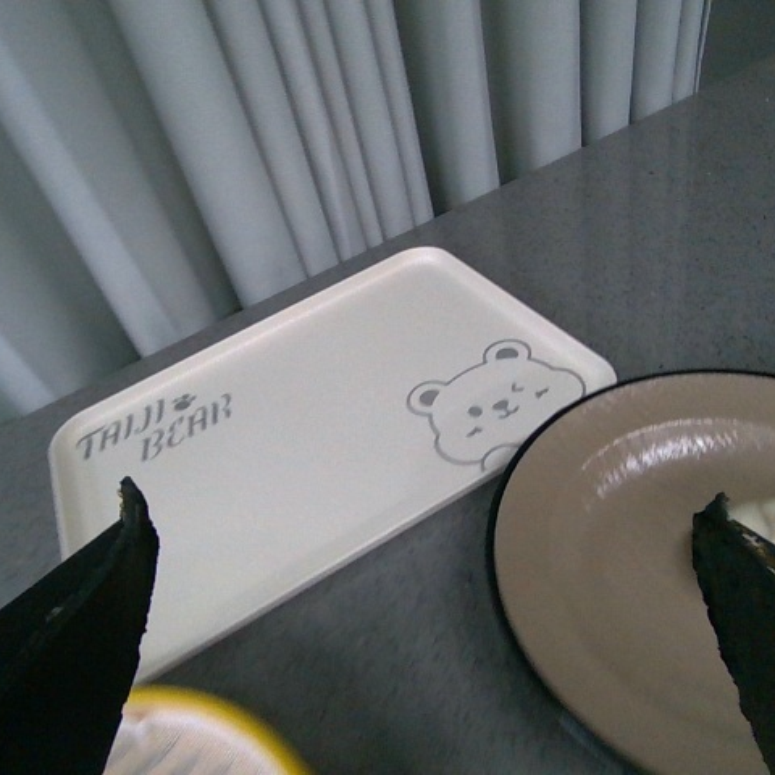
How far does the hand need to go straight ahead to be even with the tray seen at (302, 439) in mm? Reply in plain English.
Something like 318 millimeters.
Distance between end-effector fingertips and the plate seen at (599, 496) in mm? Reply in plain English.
272 millimeters away.
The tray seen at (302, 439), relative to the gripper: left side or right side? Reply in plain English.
Left.
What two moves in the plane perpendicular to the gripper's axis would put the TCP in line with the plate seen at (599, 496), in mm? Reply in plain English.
Move 119 millimeters to the right and 149 millimeters down.
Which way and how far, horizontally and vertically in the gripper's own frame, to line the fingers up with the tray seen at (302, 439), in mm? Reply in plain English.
The sideways and vertical offset from the gripper's axis to the tray seen at (302, 439) is 51 millimeters to the left and 195 millimeters down.
